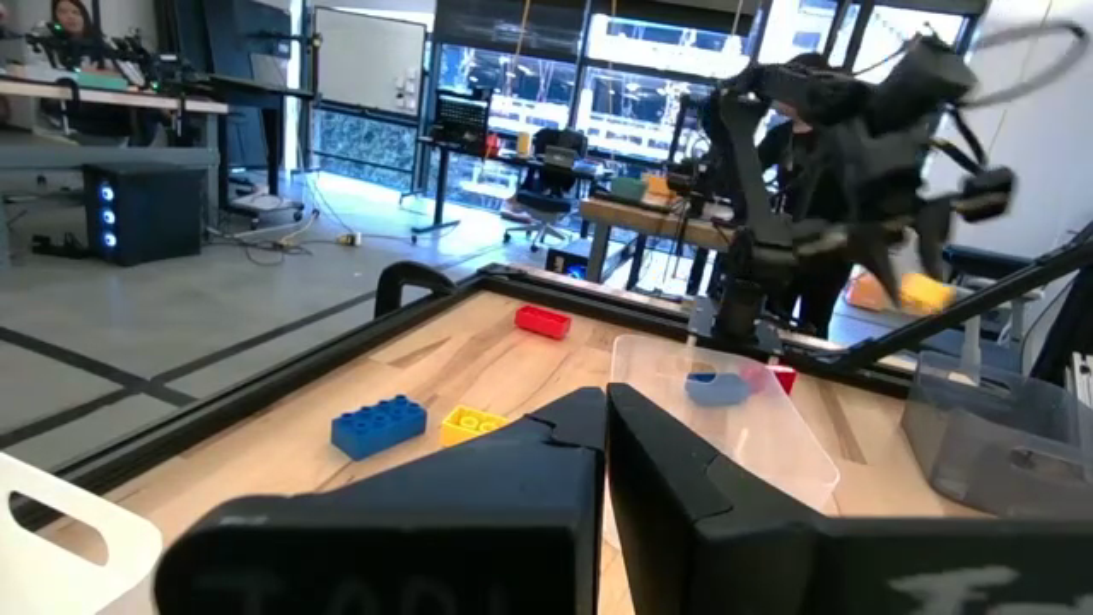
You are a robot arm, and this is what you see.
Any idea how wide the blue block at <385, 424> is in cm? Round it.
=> 3cm
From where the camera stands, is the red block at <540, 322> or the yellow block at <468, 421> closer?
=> the yellow block
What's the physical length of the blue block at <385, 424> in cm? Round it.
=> 7cm
